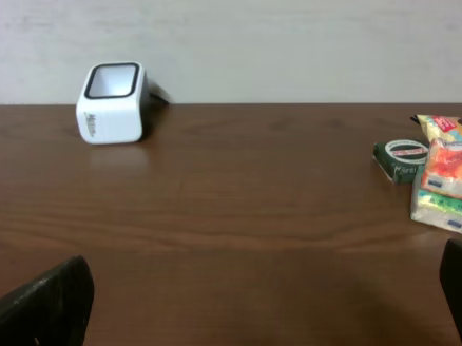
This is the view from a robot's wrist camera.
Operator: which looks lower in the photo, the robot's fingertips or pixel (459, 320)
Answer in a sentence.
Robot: Pixel (459, 320) is lower in the photo.
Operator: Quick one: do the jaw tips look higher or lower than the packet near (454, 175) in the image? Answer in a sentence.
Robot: The jaw tips are lower in the image.
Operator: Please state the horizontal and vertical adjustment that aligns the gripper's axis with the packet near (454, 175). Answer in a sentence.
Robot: In the gripper frame, pointing the fingers straight at the packet near (454, 175) calls for a shift of 18.8 centimetres right and 8.3 centimetres down.
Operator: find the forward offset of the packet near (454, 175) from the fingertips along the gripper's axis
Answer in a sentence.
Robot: The approach depth from the fingertips to the packet near (454, 175) is about 21.9 centimetres.
